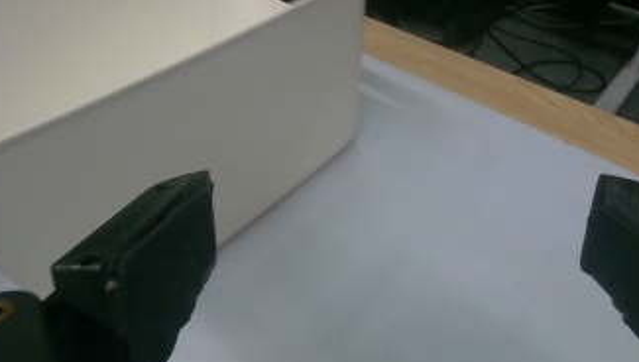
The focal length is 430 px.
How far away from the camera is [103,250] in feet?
0.207

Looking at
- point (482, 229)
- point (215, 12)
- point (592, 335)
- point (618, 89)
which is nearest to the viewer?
point (592, 335)

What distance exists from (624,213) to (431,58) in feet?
1.437

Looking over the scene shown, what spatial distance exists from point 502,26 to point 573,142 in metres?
1.546

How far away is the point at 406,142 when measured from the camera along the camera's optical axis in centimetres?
35.6

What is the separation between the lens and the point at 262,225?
1.008 ft

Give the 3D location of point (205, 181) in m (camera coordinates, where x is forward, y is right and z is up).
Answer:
(0.087, -0.022, 0.000)

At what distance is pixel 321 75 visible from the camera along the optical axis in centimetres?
26.4

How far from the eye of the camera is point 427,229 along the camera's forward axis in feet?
0.973

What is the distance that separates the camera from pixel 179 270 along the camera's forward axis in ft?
0.253

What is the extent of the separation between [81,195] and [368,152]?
215 millimetres

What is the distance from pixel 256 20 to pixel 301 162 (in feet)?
0.504

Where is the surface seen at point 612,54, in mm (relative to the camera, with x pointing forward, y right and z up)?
(1524, 1119, 485)

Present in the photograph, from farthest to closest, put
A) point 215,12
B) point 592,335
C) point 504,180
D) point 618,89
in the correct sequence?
1. point 618,89
2. point 215,12
3. point 504,180
4. point 592,335

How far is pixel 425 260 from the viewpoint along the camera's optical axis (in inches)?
11.03

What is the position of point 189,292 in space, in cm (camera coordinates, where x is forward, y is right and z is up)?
(8.1, -2.4, -2.0)

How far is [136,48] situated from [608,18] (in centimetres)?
189.3

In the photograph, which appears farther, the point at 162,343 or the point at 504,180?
the point at 504,180

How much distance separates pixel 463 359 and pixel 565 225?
0.129 m

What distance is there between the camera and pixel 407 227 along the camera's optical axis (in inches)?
11.78

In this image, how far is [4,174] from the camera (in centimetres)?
16.3

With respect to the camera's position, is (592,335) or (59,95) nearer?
(592,335)

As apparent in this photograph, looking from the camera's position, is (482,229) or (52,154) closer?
(52,154)
